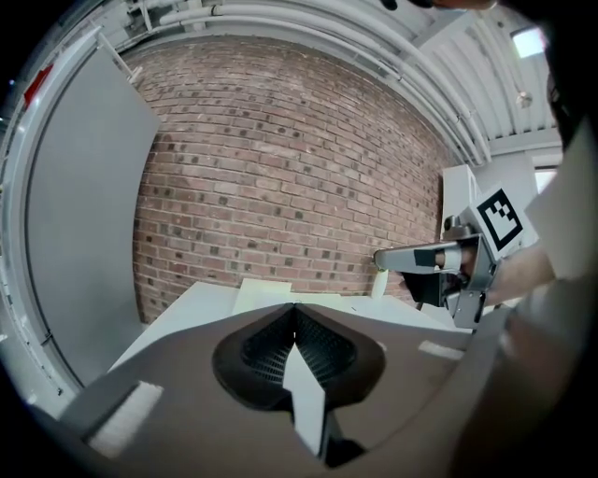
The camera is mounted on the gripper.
Question: Tell me the distance between the camera and the point at <248, 154>. I need it in meters. Digits only.
Answer: 0.603

Question: What's the depth of the point at <323, 179> in this frame (meters)? Digits only.
Answer: 0.704

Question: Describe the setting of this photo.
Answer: It's an indoor space with a brick wall, a white work surface and pipes running along a pale ceiling.

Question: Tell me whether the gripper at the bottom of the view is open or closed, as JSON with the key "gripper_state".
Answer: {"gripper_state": "closed"}

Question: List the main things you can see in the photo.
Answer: A gripper with dark fingers, a second gripper-like device with a black-and-white square marker, a brick wall, a large grey panel, pale pipes and a white surface are in view.

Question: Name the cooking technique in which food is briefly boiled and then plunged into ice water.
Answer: Blanching

Question: Find the distance between the point located at <265, 295> and the camera. I need it in meters. Digits only.
Answer: 0.635

